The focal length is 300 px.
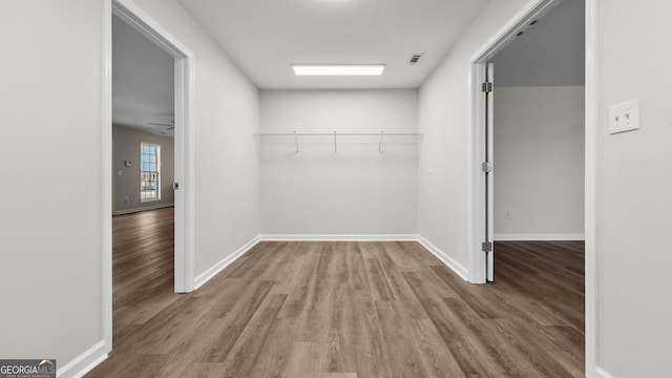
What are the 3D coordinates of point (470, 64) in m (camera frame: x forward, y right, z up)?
(2.85, 1.28, 1.18)

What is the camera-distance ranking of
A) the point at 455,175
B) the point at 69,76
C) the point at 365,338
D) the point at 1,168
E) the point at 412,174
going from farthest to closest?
the point at 412,174, the point at 455,175, the point at 365,338, the point at 69,76, the point at 1,168

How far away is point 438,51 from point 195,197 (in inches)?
120

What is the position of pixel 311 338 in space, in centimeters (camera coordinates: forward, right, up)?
(182, -15, -91)

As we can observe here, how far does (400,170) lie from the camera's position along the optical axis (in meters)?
4.83

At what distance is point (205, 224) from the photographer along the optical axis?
9.46ft

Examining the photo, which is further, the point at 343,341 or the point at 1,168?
the point at 343,341

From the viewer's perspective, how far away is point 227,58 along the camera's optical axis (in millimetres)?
3518

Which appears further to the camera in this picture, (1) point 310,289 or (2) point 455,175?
(2) point 455,175

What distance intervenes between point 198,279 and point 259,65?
2.66 meters

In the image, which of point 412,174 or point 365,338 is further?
point 412,174

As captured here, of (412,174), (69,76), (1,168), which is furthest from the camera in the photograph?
(412,174)

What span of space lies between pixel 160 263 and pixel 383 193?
3.22 metres

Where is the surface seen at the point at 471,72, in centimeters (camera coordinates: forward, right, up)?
(285, 129, 110)

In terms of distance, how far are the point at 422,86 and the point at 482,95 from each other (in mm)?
1878

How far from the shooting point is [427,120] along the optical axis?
4320 mm

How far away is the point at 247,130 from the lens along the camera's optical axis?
14.0 ft

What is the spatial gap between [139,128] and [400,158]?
8157 millimetres

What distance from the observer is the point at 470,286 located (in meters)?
2.76

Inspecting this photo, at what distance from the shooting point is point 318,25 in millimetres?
2889

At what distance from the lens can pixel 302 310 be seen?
223 centimetres

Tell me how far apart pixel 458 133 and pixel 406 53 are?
1.15 m

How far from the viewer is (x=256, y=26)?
289cm
